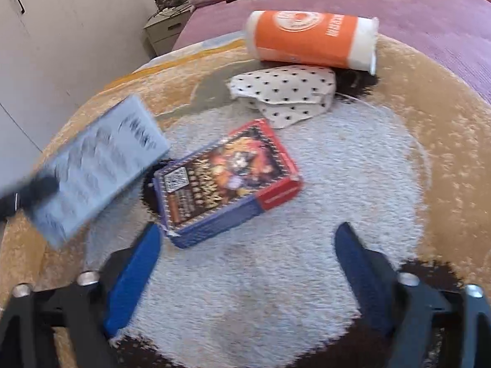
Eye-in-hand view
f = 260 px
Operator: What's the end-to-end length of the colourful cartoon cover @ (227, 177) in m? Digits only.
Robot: 0.101
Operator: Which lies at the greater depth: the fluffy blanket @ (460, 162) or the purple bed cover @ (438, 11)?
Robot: purple bed cover
